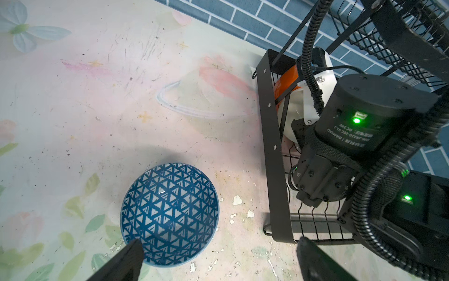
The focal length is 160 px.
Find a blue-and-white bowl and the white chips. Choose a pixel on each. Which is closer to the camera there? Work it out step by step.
Blue-and-white bowl: at (170, 213), depth ≈ 23.7 cm
White chips: at (237, 201), depth ≈ 30.4 cm
Depths: 23.7 < 30.4
Closer: blue-and-white bowl
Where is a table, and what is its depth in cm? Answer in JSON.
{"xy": [97, 109], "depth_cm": 27.5}
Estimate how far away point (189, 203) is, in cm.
24.7
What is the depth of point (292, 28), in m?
0.478
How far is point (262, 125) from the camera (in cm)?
35.9
